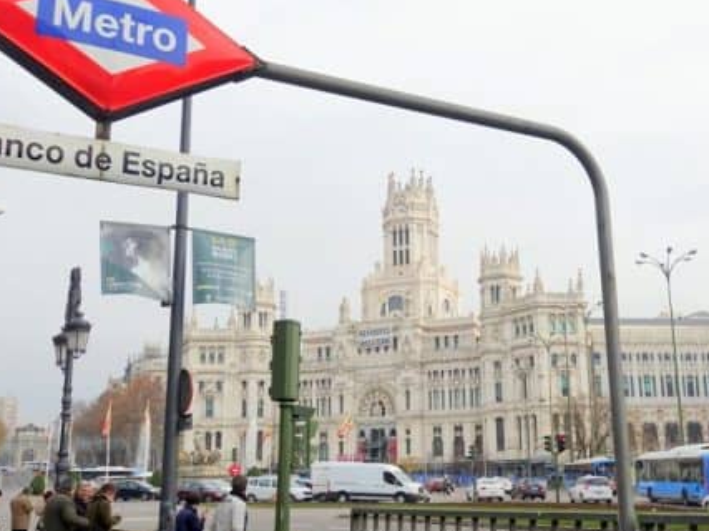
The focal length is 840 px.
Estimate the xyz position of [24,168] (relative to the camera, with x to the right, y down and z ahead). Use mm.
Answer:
(-1727, -511, 4708)

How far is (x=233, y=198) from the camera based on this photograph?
5.23 metres

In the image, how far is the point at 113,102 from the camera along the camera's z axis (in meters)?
4.68

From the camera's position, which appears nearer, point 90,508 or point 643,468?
point 90,508

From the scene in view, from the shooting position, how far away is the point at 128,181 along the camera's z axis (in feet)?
16.2

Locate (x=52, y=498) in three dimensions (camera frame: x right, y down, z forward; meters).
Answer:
(-4.22, 3.30, 12.45)

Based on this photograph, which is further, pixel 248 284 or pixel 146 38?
pixel 248 284

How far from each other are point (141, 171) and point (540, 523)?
12.0 ft

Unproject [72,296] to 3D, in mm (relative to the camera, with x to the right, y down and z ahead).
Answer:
(-5828, 651, 18435)

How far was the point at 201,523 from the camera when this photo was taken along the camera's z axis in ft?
42.8

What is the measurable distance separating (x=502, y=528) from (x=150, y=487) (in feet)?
196

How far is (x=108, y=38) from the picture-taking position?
4.68 meters

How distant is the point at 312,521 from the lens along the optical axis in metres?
31.6

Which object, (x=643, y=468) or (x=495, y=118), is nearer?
(x=495, y=118)

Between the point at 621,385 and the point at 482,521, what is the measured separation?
72.5 inches

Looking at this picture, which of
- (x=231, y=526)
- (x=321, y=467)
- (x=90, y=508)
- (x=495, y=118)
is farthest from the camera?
(x=321, y=467)

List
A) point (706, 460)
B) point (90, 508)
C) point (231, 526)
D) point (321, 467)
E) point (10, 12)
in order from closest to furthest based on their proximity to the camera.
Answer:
1. point (10, 12)
2. point (231, 526)
3. point (90, 508)
4. point (706, 460)
5. point (321, 467)

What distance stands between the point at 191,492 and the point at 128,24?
34.1 ft

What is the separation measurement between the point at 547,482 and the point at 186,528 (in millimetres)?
65745

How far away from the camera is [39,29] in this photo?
14.8 ft

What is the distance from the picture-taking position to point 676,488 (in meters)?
40.9

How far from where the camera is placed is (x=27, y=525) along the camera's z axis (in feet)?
71.7

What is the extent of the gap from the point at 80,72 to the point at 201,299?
24.0ft
